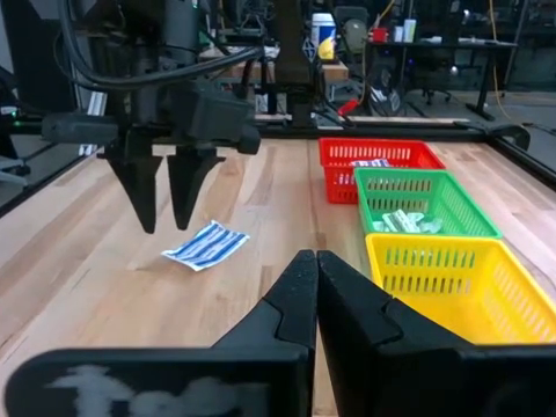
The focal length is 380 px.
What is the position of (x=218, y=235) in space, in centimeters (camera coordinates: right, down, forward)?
(-6.5, 3.0, 41.8)

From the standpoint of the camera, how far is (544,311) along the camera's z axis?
0.239m

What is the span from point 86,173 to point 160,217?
207 millimetres

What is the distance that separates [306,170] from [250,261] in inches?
9.95

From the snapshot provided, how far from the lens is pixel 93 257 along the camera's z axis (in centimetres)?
38.2

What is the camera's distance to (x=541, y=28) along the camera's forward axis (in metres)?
3.721

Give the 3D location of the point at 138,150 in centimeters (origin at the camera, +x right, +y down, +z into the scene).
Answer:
(-10.9, -4.6, 29.6)

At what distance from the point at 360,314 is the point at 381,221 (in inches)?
14.06

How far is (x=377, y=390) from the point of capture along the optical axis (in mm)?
61

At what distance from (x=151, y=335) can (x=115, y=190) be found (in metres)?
0.294

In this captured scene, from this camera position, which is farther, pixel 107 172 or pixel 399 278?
pixel 107 172

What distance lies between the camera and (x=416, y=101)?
3966 mm

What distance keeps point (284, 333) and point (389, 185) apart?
0.407 metres

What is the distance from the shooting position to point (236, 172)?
0.588 m

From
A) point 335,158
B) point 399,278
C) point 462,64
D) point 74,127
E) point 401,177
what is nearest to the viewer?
point 74,127

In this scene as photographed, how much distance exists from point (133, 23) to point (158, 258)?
0.213 metres

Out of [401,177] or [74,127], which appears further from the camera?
[401,177]

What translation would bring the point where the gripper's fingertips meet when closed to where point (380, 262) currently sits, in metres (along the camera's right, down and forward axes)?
(0.072, 0.027, 0.204)

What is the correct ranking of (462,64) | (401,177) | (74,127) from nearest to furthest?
(74,127) → (401,177) → (462,64)

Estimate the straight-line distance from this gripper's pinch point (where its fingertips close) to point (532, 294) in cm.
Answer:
22.0

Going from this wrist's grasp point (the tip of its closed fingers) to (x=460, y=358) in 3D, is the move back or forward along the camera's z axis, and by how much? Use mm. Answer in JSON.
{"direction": "back", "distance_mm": 70}

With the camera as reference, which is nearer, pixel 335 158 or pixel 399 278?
pixel 399 278

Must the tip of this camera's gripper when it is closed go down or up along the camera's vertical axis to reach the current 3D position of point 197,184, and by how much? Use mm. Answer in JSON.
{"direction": "up", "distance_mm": 40}

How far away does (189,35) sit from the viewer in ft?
1.004

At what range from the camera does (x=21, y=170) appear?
8.636 ft

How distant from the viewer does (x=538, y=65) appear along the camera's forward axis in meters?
3.880

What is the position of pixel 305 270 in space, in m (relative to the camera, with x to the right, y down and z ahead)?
(0.007, 0.015, 0.091)
